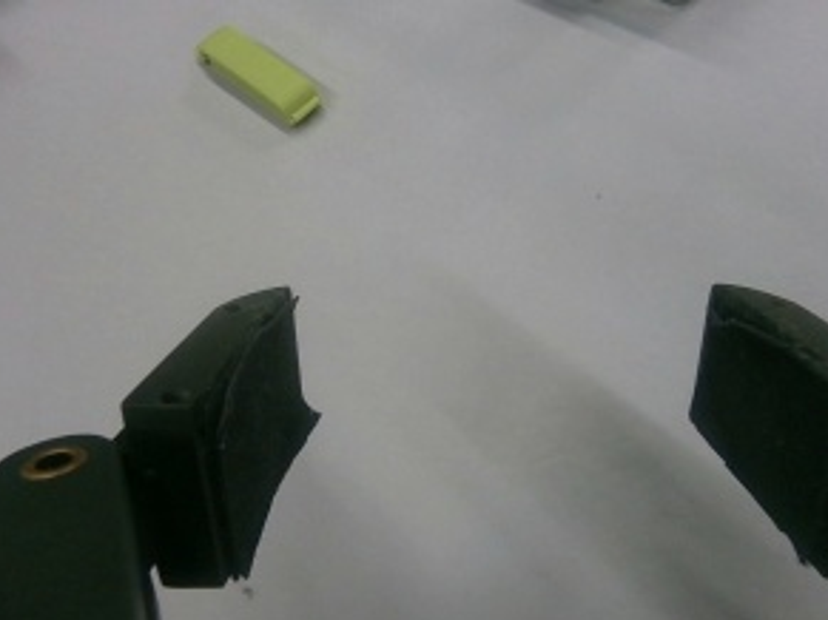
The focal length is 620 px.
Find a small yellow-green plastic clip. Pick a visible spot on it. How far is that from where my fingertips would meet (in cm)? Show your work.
Where the fingertips would meet: pixel (503, 377), depth ≈ 11.2 cm
Small yellow-green plastic clip: pixel (243, 63), depth ≈ 20.1 cm
Ahead = object depth − fingertip depth = 20.1 − 11.2 = 8.9 cm
Right of the fingertips ≈ -7.8 cm
Down from the fingertips ≈ -9.7 cm
Total distance = √(ahead² + right² + down²) = √(8.9² + (-7.8)² + (-9.7)²) = 15.3 cm
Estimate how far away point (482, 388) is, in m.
0.144
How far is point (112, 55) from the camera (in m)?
0.241
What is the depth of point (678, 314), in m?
0.141
